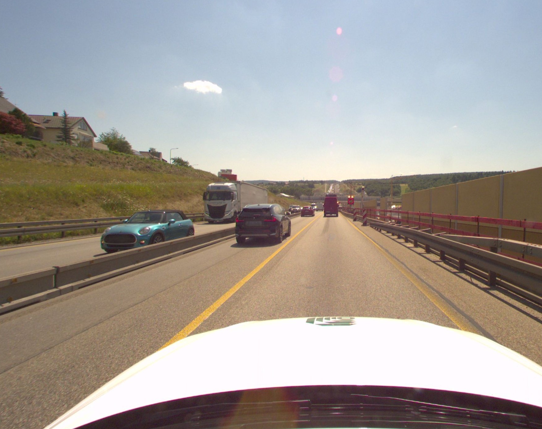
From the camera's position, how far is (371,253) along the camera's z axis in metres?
8.99

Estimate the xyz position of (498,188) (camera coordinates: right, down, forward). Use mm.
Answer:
(10779, -1189, 12350)

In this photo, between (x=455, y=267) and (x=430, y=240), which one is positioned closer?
(x=455, y=267)

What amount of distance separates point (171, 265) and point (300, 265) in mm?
3369

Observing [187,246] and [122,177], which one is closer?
[187,246]

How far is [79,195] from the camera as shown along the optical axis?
25956 mm

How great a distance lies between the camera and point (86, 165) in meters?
50.8

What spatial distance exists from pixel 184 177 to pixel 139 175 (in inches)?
659

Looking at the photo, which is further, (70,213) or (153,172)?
(153,172)

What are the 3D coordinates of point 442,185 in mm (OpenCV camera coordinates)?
(12282, -2005, 19368)

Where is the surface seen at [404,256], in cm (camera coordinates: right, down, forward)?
(391, 121, 813)

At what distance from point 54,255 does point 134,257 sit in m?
4.79

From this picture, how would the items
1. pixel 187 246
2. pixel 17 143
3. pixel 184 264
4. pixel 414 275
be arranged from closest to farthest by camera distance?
pixel 414 275 < pixel 184 264 < pixel 187 246 < pixel 17 143

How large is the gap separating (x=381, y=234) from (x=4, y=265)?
13.3 meters

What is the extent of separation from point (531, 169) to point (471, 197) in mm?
5245

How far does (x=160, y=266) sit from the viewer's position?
8293 millimetres

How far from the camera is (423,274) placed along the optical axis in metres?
5.97

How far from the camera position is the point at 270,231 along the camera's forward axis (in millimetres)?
11459

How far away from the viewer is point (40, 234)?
51.0ft

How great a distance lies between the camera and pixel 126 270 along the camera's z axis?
770 centimetres

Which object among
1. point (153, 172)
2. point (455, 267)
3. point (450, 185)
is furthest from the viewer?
point (153, 172)

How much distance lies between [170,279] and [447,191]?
18527mm

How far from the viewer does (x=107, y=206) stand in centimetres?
2739
